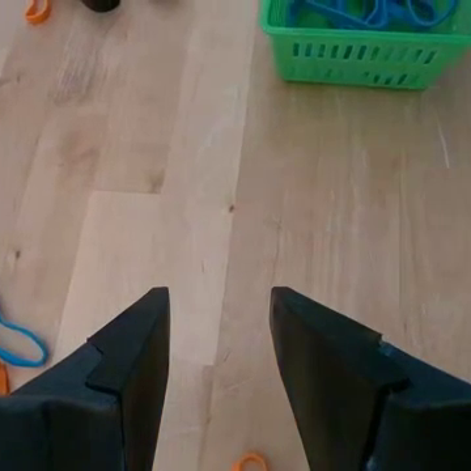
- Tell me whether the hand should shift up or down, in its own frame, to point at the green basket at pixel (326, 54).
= up
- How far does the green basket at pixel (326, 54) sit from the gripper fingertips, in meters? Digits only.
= 0.191
